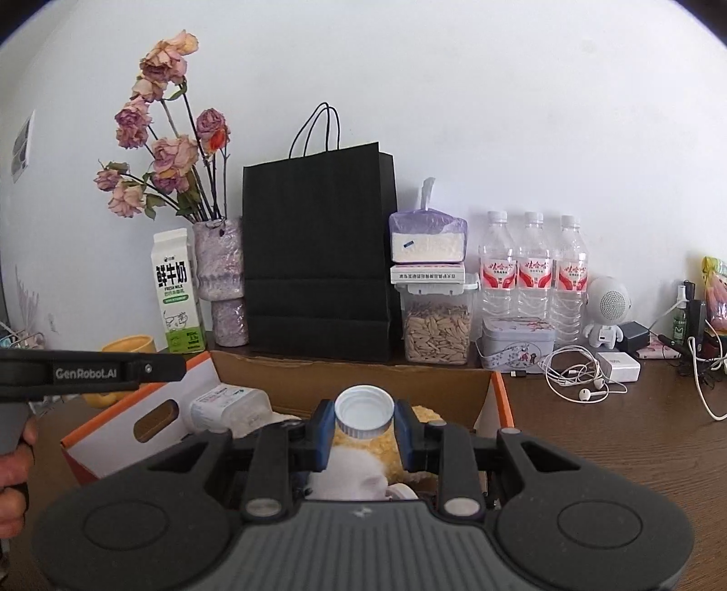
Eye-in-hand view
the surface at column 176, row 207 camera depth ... 0.54 m
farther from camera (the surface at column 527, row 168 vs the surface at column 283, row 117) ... the surface at column 283, row 117
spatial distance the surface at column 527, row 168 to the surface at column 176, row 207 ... 0.63 m
